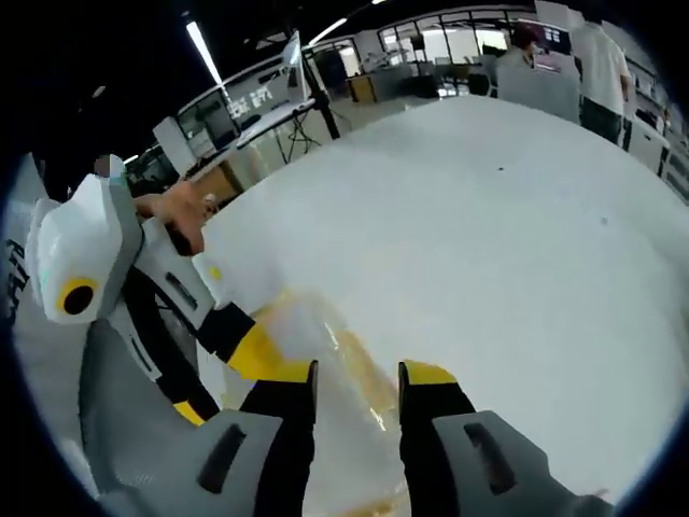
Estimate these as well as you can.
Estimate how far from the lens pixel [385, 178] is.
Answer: About 39.2 centimeters.
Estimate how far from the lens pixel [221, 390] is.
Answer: About 22.0 centimeters.
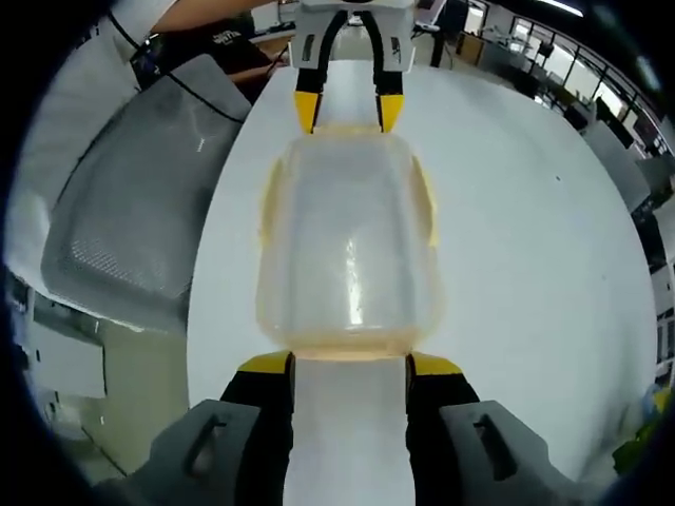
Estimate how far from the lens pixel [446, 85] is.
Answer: About 39.1 centimeters.
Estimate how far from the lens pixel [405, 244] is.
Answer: About 19.9 centimeters.
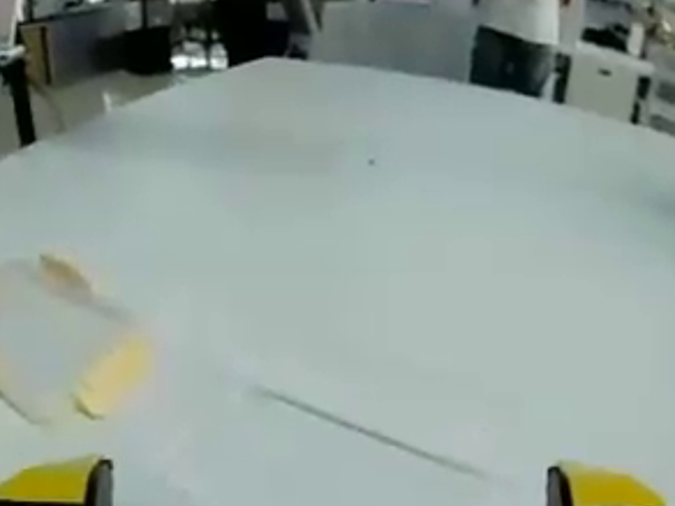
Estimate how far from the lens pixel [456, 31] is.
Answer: About 132.7 centimeters.
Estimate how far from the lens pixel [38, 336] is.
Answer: About 29.5 centimeters.
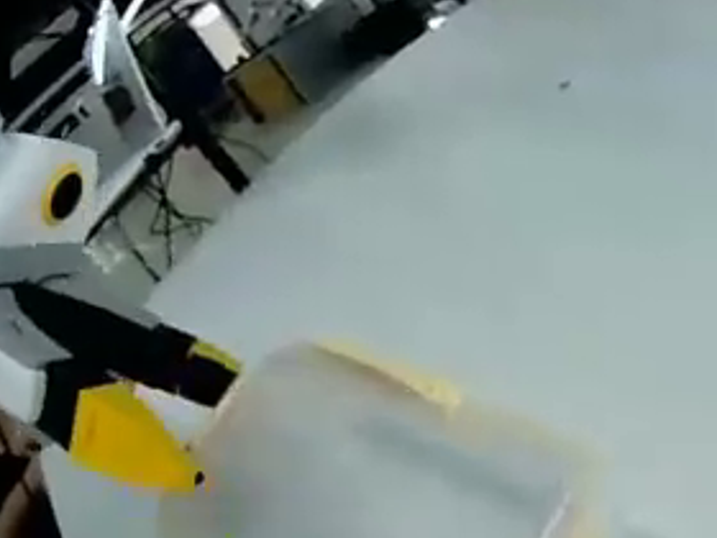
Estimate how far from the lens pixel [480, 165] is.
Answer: About 43.0 centimeters.
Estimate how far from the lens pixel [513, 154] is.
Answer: About 41.3 centimeters.
